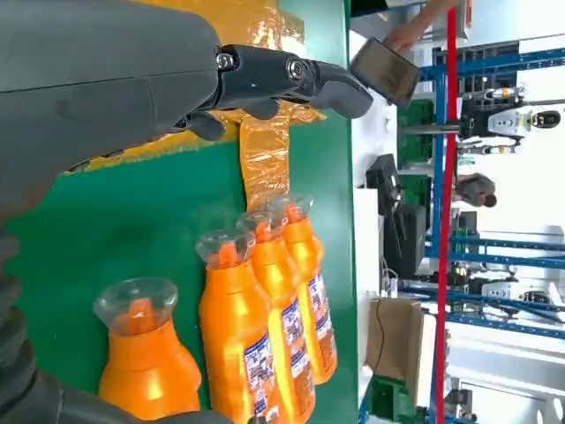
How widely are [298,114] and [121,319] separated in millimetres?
409

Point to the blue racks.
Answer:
[538, 261]

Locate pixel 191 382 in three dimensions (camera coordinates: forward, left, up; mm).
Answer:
(327, 80, -150)

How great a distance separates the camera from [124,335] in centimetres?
29.3

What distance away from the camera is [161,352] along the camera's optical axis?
30.5 cm

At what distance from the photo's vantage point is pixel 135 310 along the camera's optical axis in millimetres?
294

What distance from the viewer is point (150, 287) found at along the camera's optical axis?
32.1 cm

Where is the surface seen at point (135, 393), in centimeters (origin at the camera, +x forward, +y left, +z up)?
(29.0, 11.5, -14.2)

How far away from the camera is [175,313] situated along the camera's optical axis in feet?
1.264

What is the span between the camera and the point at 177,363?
1.038ft

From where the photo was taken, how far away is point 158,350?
0.991ft

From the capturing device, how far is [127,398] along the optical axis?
0.944 feet
